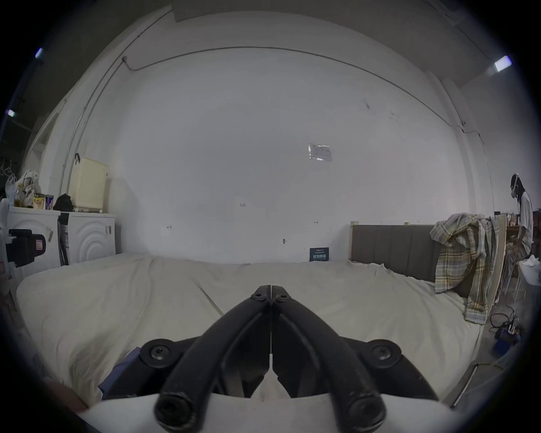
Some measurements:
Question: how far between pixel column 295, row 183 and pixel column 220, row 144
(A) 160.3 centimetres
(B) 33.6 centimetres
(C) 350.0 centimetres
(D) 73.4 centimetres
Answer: D

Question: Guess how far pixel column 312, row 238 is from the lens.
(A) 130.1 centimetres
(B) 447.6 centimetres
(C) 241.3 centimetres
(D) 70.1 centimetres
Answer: A

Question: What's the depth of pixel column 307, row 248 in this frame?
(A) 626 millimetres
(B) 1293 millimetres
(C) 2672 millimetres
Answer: B

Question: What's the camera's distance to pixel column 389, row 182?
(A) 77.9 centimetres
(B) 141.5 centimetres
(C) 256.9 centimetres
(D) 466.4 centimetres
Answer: B

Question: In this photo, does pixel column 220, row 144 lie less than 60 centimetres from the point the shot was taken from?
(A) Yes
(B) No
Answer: B

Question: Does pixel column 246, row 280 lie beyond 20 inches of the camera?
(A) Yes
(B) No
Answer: A

